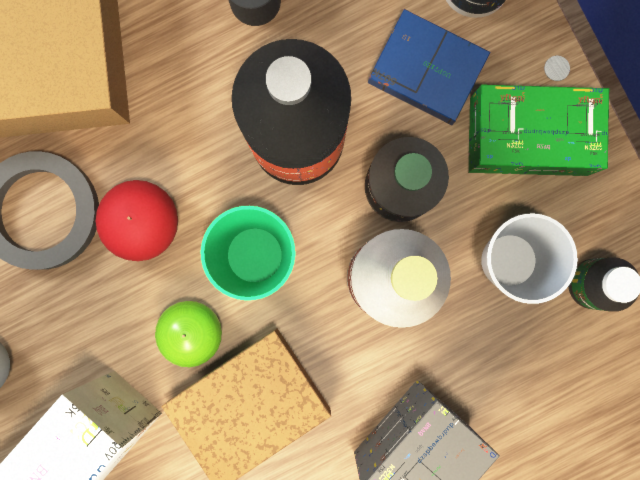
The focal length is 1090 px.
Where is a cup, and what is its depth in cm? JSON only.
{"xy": [530, 258], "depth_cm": 102.0}
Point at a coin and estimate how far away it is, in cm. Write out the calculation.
Pixel: (557, 68)
Edge pixels: (544, 68), (569, 68)
Apparent span = 569 - 544 = 25 px
True span ≈ 2.4 cm
Depth = focal length · true span / apparent span = 1090 · 2.4 / 25 = 104.6 cm
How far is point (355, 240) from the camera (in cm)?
102.5
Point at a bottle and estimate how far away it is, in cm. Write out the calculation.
Pixel: (605, 284)
Edge pixels: (604, 258), (604, 310)
Apparent span = 310 - 258 = 52 px
True span ≈ 4.5 cm
Depth = focal length · true span / apparent span = 1090 · 4.5 / 52 = 94.3 cm
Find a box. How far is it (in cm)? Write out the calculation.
Pixel: (428, 67)
Edge pixels: (385, 45), (471, 88)
Apparent span = √((471 - 385)² + (88 - 45)²) = 96 px
True span ≈ 8.9 cm
Depth = focal length · true span / apparent span = 1090 · 8.9 / 96 = 101.1 cm
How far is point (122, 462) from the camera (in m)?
1.017
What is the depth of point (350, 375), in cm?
102.0
